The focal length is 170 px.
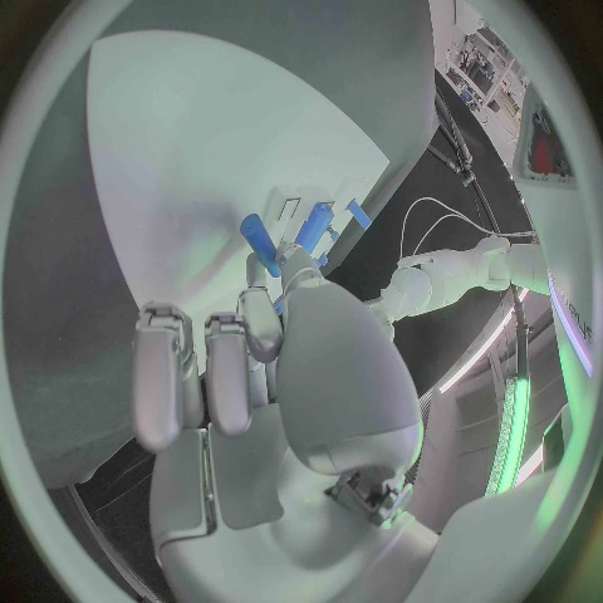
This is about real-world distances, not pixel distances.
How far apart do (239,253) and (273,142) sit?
0.082 m

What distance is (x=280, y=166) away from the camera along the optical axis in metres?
0.106

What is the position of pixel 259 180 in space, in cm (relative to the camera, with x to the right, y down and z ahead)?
(-2.4, -6.6, 10.2)

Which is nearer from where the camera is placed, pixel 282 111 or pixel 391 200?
pixel 282 111

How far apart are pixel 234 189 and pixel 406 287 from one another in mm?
356

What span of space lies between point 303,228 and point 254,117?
0.101 meters

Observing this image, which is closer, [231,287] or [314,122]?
[314,122]

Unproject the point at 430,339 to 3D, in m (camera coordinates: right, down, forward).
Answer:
(0.908, 0.208, 0.923)

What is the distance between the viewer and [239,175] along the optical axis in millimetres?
88

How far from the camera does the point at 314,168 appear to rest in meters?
0.134

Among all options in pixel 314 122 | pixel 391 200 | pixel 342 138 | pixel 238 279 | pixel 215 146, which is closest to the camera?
pixel 215 146

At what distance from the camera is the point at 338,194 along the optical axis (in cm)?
20.3

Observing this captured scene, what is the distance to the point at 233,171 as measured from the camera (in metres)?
0.083

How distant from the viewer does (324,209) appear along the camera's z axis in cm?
15.0

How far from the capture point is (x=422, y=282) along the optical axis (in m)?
0.304

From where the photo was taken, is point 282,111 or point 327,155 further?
point 327,155

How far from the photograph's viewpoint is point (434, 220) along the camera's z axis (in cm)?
53.3

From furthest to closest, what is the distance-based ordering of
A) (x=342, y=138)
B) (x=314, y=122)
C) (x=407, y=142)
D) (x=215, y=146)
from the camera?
(x=407, y=142)
(x=342, y=138)
(x=314, y=122)
(x=215, y=146)

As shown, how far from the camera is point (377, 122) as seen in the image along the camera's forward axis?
0.457 feet

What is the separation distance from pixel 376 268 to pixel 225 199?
2.676 ft

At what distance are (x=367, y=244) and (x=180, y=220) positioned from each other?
0.811m

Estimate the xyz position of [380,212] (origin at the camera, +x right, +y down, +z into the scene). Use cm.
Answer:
(37.5, -31.5, 66.2)

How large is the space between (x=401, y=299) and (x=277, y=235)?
11.97 inches
